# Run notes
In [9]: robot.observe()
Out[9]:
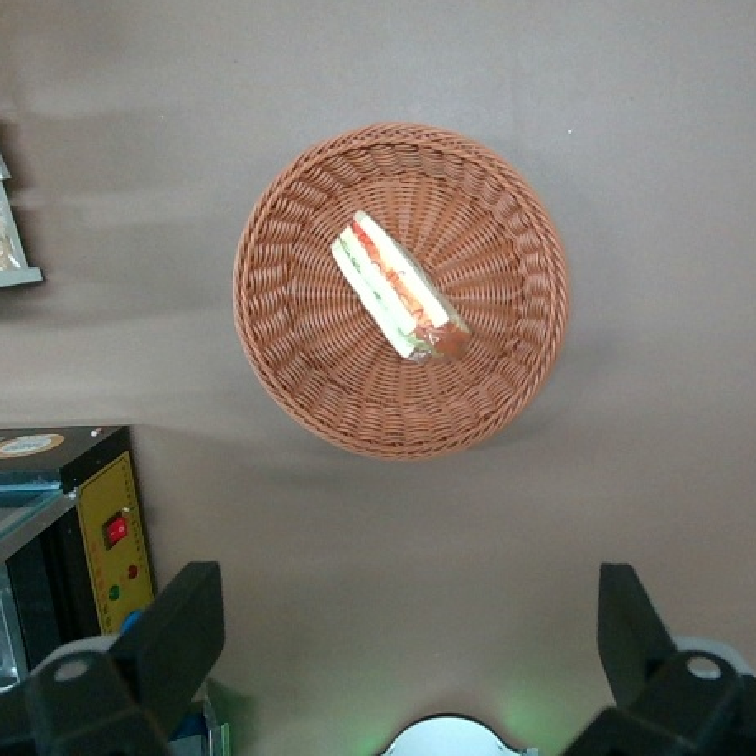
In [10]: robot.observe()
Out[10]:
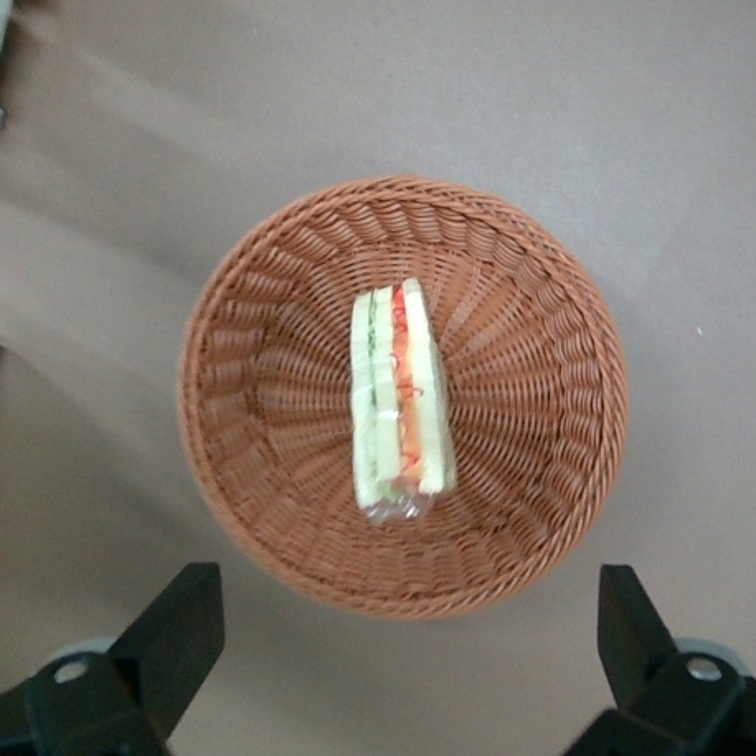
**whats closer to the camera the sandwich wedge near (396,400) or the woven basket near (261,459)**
sandwich wedge

